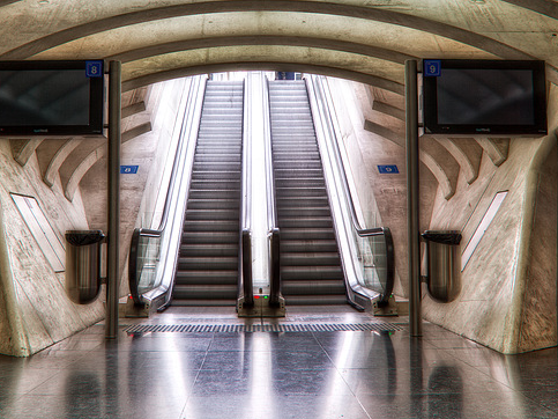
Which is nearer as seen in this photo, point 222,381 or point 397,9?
point 222,381

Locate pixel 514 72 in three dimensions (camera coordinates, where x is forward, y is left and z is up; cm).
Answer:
(803, -266, 155)

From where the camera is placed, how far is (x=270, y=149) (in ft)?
50.9

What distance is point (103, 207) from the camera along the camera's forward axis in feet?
48.3

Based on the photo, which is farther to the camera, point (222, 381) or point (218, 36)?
point (218, 36)

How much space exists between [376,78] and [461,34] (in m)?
2.75

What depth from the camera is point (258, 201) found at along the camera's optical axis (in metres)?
13.0

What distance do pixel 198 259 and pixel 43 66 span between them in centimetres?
521

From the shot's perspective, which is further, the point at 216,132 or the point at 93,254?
the point at 216,132

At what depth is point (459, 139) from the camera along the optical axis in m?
12.1

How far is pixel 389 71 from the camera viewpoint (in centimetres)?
1089

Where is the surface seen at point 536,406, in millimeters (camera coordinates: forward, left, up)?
(4791, -1676, -1275)

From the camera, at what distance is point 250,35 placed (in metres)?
9.69

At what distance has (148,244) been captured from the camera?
11.0 m

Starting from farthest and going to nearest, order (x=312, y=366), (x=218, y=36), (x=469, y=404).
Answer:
1. (x=218, y=36)
2. (x=312, y=366)
3. (x=469, y=404)

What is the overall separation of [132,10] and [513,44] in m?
4.51

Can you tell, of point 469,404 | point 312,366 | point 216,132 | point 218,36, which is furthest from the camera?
point 216,132

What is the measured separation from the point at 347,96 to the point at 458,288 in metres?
7.21

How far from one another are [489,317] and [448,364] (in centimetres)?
181

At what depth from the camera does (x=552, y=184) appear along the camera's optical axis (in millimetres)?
8956

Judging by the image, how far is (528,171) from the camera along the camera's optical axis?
8.85 meters

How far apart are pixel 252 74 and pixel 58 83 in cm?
1377

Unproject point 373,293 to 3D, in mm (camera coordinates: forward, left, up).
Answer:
(10674, -1395, -1224)
